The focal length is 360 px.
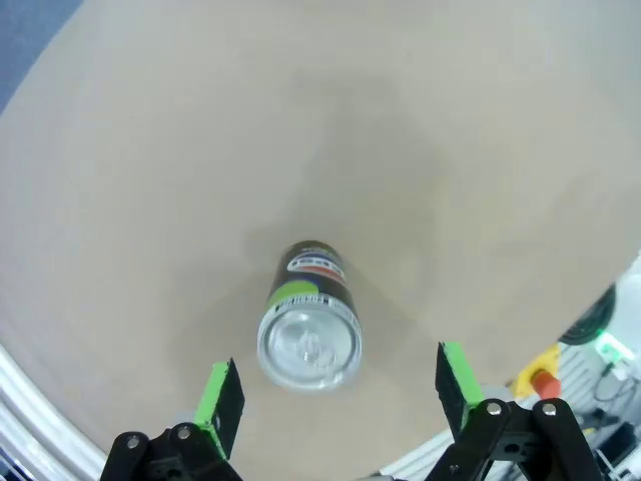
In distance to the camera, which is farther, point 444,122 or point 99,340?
point 99,340

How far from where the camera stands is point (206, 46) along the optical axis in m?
0.26

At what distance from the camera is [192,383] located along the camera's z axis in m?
0.34

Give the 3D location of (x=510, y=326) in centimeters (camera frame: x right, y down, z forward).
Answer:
(18.9, 7.0, 33.9)

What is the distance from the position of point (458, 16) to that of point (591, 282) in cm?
30.9

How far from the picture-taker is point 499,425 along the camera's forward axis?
0.09 metres

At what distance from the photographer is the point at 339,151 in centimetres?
28.6

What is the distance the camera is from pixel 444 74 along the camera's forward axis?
0.27m

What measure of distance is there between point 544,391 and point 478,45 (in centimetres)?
43.5

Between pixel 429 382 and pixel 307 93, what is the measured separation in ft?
0.98

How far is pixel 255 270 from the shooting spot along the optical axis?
0.31 metres

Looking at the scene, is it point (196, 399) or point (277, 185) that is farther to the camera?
point (196, 399)

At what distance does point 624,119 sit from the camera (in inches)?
11.04

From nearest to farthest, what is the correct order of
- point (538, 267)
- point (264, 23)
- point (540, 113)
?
point (264, 23) → point (540, 113) → point (538, 267)

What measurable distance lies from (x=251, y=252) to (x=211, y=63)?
16.5cm

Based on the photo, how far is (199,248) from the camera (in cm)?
30.4

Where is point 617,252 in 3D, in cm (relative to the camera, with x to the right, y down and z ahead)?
(33.4, -0.8, 32.3)

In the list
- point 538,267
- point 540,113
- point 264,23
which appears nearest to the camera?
point 264,23

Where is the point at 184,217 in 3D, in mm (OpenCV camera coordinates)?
(-124, -36, 296)

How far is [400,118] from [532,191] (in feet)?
0.47

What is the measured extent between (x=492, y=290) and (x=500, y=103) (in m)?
0.17

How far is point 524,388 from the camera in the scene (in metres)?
0.46
